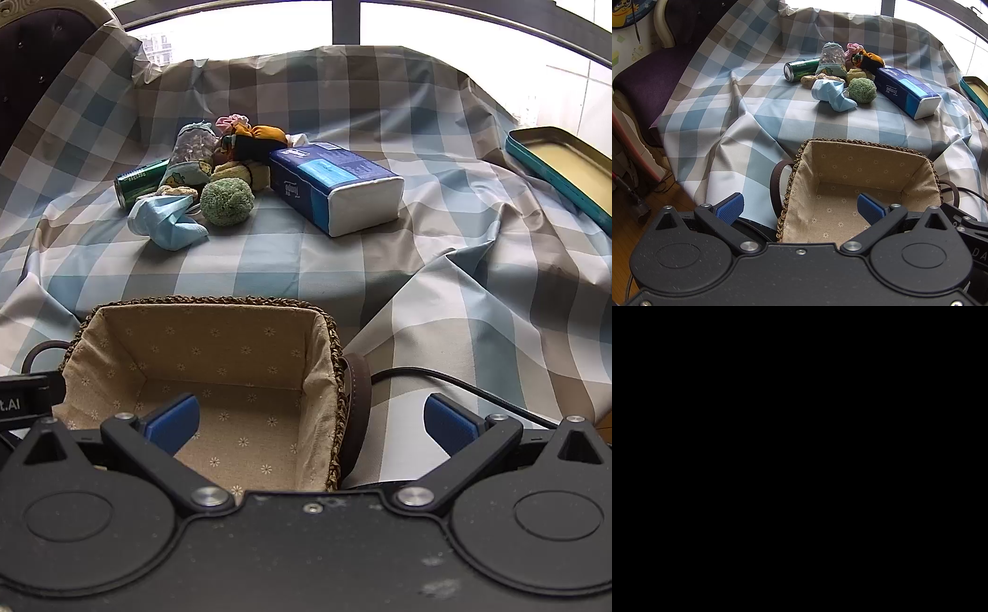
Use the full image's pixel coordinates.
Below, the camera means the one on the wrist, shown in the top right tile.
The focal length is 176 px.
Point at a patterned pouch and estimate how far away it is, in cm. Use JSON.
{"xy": [832, 61], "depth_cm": 40.7}
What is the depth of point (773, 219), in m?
0.228
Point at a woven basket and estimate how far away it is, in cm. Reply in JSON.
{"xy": [868, 145], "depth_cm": 28.1}
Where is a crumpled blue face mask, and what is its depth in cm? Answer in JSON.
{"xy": [833, 95], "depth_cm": 32.6}
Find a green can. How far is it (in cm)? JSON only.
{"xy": [800, 69], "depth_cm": 42.5}
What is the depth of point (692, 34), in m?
0.479
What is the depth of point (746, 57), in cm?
57.8
